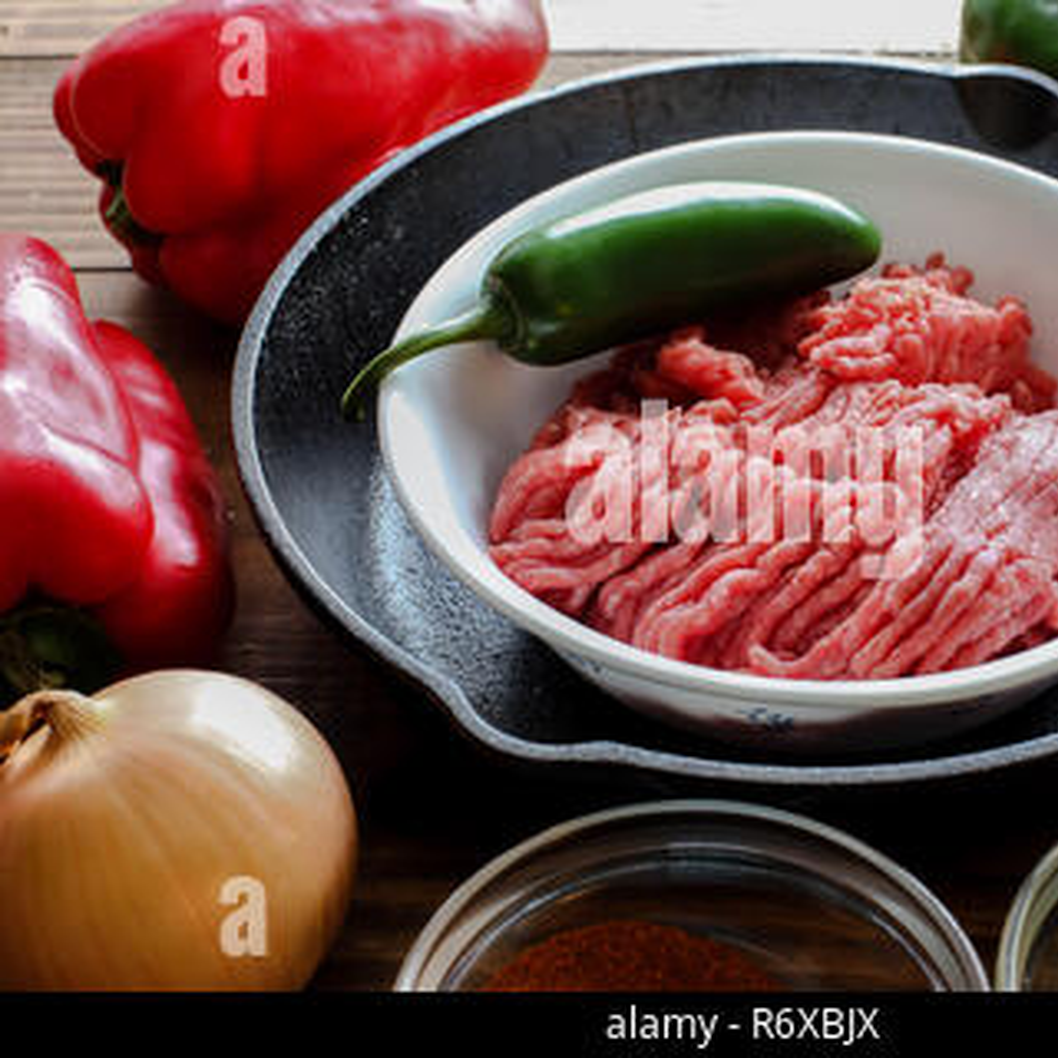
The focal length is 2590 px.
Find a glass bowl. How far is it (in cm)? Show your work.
Location: (705, 894)
Opposite edges: (454, 894), (943, 907)
Size in pixels = sqrt((943 - 454)^2 + (907 - 894)^2) = 489 px
Real size: about 8.8 cm
Distance = focal length * real size / size in pixels = 2590 * 8.8 / 489 = 46.6 cm
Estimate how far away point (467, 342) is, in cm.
52.5
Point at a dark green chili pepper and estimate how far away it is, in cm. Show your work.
Location: (646, 269)
Opposite edges: (342, 401), (871, 223)
Size in pixels = sqrt((871 - 342)^2 + (401 - 223)^2) = 558 px
Real size: about 11.5 cm
Distance = focal length * real size / size in pixels = 2590 * 11.5 / 558 = 53.4 cm
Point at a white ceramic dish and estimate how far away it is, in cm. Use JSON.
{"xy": [920, 213], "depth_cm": 57.2}
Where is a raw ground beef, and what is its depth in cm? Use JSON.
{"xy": [828, 510], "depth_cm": 49.1}
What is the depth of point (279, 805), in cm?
45.9
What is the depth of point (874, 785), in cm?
45.2
